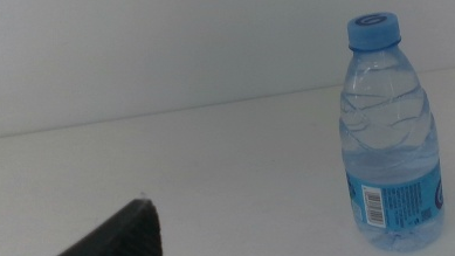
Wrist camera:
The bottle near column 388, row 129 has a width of 6.1 cm.
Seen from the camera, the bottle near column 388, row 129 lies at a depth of 33.1 cm.
